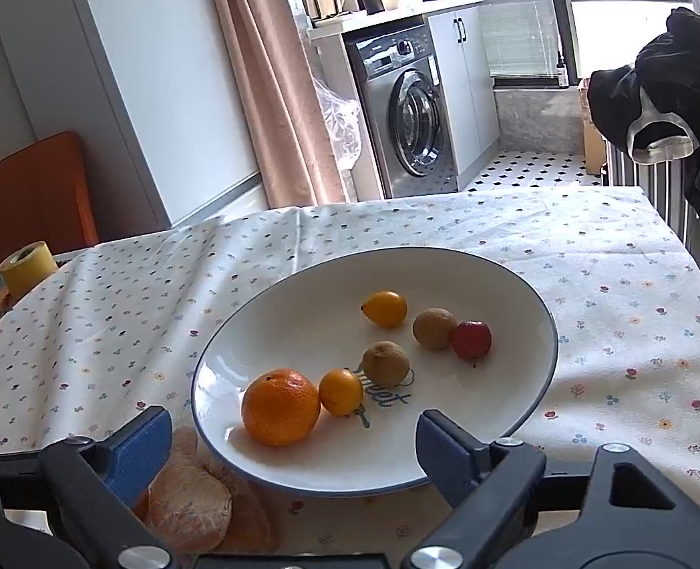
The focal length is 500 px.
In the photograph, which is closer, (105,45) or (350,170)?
(105,45)

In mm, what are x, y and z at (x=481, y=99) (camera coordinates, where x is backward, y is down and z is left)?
(-2452, -970, -711)

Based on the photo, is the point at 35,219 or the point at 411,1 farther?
the point at 411,1

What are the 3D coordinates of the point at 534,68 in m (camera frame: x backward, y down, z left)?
(-2.505, -1.214, -1.069)

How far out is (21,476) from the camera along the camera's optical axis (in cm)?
7.2

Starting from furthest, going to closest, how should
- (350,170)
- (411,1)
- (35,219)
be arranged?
(411,1)
(350,170)
(35,219)

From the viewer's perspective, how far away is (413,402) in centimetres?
27.5

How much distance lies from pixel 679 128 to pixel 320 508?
3.540 feet

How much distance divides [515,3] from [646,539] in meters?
2.912

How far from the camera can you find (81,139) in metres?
1.099

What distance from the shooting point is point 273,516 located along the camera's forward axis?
0.752ft

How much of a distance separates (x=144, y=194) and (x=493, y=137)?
6.892 feet

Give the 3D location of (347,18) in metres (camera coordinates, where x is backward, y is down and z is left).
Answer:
(-1.519, -0.900, -0.013)

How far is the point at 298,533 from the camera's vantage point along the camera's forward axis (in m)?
0.218

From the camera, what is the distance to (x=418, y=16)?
187.7 cm

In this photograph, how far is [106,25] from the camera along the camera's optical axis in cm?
88.3

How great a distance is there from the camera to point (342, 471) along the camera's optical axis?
0.240 metres

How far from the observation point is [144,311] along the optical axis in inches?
17.59

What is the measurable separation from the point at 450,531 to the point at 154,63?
1.179m

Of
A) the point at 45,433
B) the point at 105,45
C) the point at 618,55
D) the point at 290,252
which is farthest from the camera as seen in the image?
the point at 618,55

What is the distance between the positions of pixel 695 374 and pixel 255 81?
1.230 metres

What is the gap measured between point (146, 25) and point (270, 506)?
1.104 meters

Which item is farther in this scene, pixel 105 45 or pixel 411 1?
pixel 411 1
